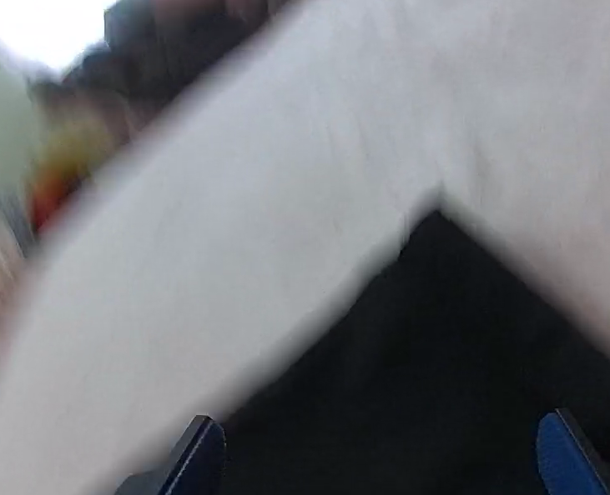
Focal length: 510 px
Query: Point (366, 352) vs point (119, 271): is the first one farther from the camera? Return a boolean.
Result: False
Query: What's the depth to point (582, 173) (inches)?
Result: 7.9
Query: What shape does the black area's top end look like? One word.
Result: Triangular
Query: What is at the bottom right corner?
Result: a blue gripper finger tip
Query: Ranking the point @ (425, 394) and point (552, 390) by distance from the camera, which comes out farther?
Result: point @ (425, 394)
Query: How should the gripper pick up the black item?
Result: pinch it gently near its corner
